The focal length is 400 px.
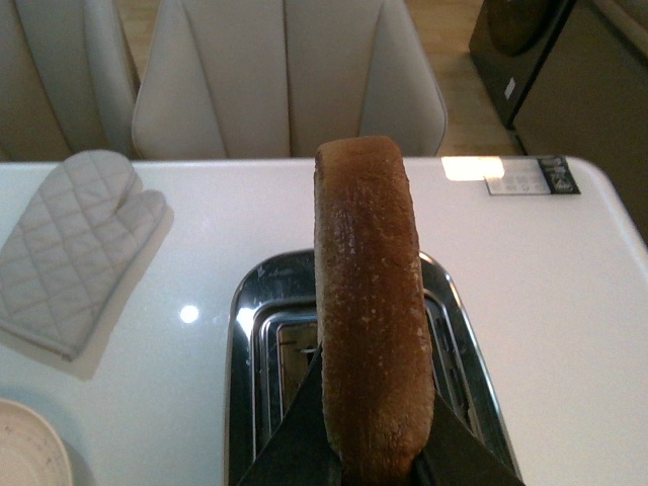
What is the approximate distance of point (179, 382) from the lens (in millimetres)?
412

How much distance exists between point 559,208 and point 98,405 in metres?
0.61

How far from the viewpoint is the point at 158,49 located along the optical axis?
0.59 meters

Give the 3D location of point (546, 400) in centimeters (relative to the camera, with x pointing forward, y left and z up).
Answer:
(41.4, -23.0, -15.9)

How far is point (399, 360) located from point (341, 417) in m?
0.01

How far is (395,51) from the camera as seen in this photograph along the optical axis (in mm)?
619

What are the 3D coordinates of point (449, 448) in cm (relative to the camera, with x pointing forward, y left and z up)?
(6.2, -1.9, -3.1)

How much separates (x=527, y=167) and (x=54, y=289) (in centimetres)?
63.2

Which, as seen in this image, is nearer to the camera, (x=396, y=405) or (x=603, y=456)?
(x=396, y=405)

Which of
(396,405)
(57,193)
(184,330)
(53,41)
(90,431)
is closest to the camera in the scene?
(396,405)

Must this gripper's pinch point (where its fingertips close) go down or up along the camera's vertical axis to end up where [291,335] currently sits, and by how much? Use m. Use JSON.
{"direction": "down", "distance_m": 0.031}

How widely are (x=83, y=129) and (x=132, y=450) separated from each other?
61.3 centimetres

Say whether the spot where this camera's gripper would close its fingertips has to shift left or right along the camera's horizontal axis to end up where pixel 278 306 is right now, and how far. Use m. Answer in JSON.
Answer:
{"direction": "left", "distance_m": 0.036}

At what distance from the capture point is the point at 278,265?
0.890ft

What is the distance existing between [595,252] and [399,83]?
371 millimetres

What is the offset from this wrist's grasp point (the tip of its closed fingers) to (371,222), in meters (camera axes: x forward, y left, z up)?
(-0.027, -0.001, 0.027)

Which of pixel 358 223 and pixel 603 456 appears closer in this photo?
pixel 358 223

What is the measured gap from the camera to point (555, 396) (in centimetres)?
41.7

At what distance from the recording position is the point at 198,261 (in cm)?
49.0

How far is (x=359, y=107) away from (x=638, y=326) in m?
0.50

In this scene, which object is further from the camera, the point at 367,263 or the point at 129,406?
the point at 129,406

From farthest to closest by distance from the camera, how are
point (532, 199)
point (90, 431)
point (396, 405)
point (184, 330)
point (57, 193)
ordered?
point (532, 199) > point (57, 193) > point (184, 330) > point (90, 431) > point (396, 405)

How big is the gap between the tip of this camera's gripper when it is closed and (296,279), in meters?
0.17

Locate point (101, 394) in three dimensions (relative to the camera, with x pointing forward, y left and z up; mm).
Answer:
(401, 223, -147)

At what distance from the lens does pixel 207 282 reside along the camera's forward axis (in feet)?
1.56

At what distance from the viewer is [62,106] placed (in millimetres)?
735

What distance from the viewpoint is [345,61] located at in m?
0.65
